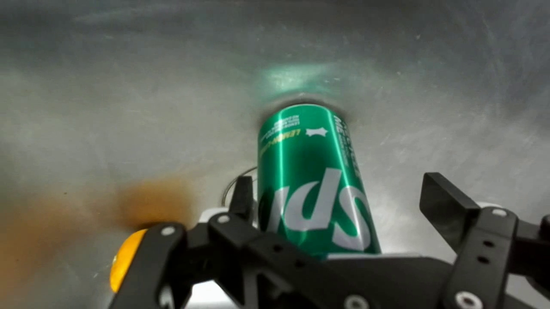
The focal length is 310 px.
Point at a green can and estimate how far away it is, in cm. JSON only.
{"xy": [314, 210], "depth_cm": 13.1}
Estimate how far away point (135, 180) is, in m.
0.222
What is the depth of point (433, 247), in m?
0.301
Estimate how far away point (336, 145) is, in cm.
16.0
